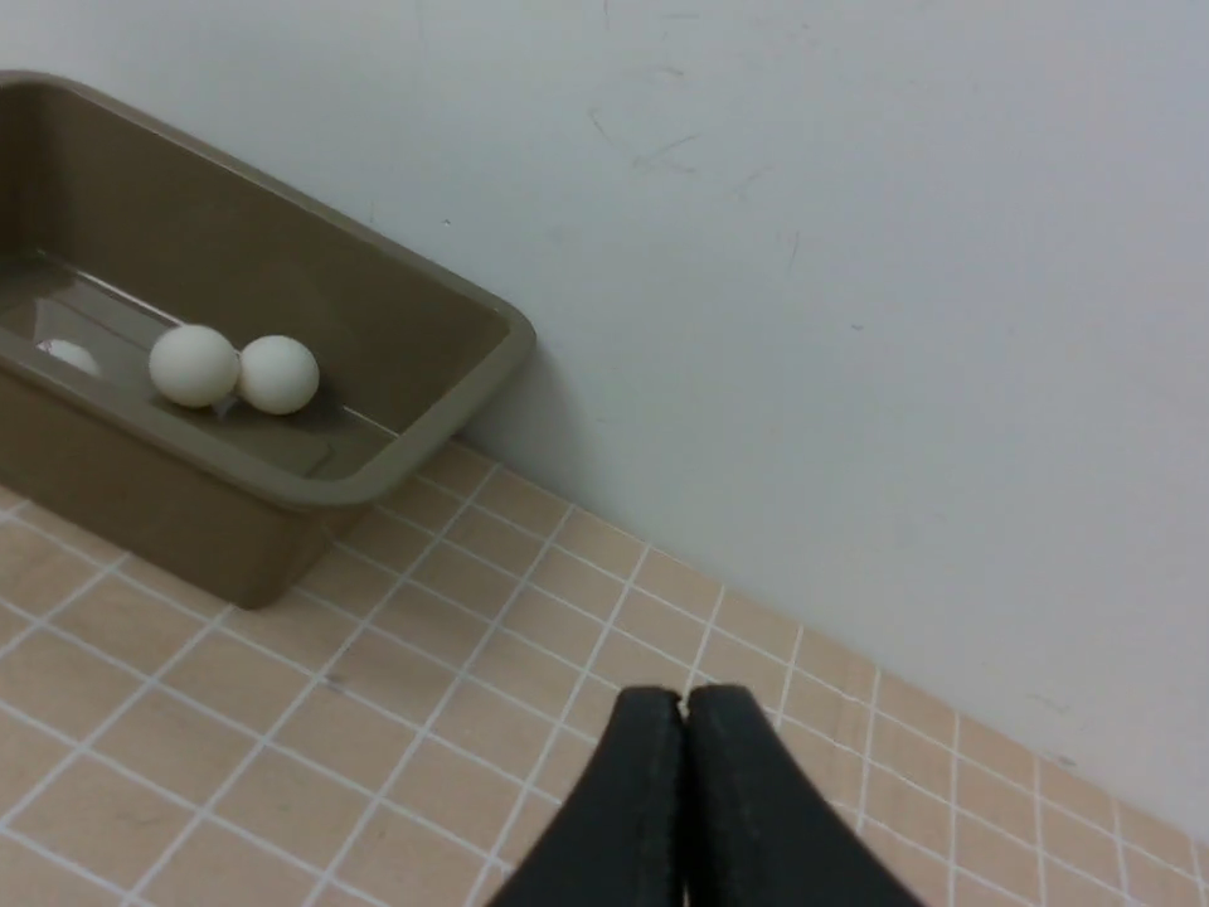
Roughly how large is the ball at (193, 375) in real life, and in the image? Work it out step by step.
Real size ≈ 4.0 cm
Opposite edges: (193, 325), (193, 407)
Size in the image = 407 − 325 = 82 px
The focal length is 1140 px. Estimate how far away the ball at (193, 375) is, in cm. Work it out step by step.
Distance from the camera = focal length × real size / size in the image = 1140 × 4.0 / 82 = 55.6 cm
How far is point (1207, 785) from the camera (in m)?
0.619
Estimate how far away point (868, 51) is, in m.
0.507
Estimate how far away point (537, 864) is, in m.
0.082
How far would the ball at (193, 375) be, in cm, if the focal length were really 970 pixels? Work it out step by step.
Distance from the camera = focal length × real size / size in the image = 970 × 4.0 / 82 = 47.3 cm
